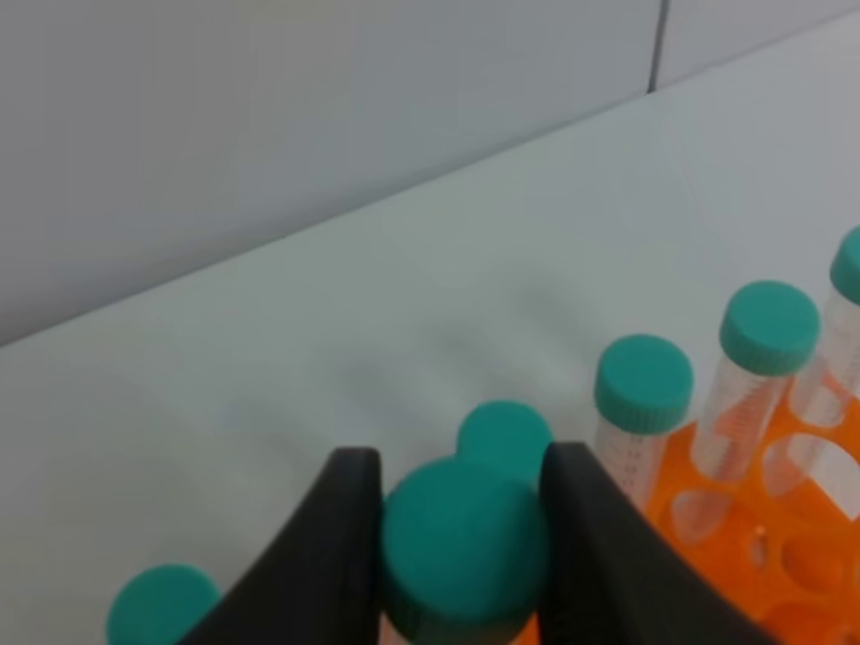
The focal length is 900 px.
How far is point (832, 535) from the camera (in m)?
0.24
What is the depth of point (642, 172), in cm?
40.2
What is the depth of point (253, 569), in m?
0.09
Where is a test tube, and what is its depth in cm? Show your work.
Location: (643, 374)
Edges: (595, 400), (670, 431)
Span in pixels = sqrt((670 - 595)^2 + (431 - 400)^2) = 81 px
Physical span: about 1.6 cm
Distance from the camera = focal length * physical span / span in pixels = 900 * 1.6 / 81 = 17.8 cm
